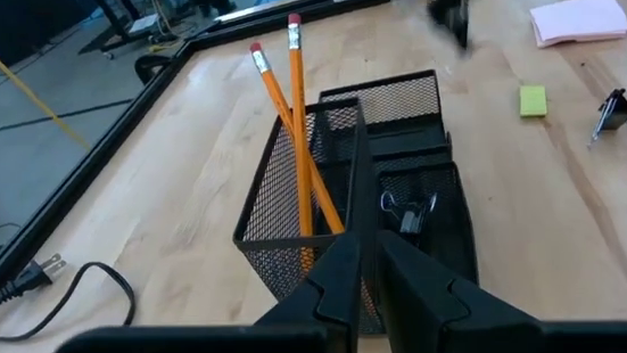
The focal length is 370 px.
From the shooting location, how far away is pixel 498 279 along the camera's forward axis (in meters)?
0.215

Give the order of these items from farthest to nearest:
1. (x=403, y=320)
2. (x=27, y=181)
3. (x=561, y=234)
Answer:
1. (x=27, y=181)
2. (x=561, y=234)
3. (x=403, y=320)

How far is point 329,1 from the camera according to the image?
0.627 m

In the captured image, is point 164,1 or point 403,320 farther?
point 164,1

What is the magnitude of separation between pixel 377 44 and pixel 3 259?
1.556 feet

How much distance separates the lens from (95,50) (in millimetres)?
4296

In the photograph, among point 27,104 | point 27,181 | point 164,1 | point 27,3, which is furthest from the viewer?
point 27,3

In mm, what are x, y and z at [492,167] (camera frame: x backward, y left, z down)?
(-277, -138, -7)

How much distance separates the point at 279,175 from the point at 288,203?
17 mm

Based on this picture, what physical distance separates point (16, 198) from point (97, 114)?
892 mm

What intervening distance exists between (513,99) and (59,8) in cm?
576.6

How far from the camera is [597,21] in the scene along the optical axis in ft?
1.159

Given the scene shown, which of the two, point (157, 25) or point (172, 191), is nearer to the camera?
point (172, 191)

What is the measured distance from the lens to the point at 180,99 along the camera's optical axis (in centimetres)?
55.3

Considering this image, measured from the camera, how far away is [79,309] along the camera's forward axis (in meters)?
0.306

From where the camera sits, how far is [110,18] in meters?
3.794

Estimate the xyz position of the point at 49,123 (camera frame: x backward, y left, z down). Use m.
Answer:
(-3.064, 2.139, -0.429)

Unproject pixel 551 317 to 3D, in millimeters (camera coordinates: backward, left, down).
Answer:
(-191, -128, 76)

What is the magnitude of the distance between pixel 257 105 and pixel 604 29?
0.378 meters

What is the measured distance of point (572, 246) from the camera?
214mm

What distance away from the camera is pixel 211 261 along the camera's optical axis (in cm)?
29.9

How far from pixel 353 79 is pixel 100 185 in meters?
0.325

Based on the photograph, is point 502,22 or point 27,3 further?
point 27,3
